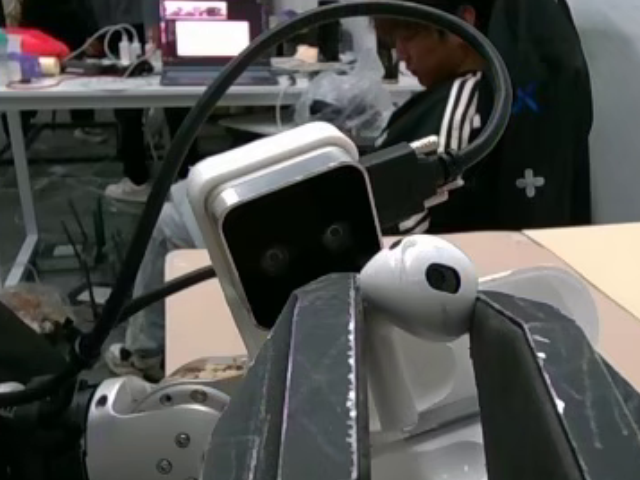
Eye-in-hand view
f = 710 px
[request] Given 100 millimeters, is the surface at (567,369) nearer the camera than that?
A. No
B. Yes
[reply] B
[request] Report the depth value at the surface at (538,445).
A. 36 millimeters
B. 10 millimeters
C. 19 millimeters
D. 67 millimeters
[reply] D
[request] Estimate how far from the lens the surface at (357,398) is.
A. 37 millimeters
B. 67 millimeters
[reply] B
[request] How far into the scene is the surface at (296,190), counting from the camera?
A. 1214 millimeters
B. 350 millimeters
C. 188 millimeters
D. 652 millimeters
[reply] C
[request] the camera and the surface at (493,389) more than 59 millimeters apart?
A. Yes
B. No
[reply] A
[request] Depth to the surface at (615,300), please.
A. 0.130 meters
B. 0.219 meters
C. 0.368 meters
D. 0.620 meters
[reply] D
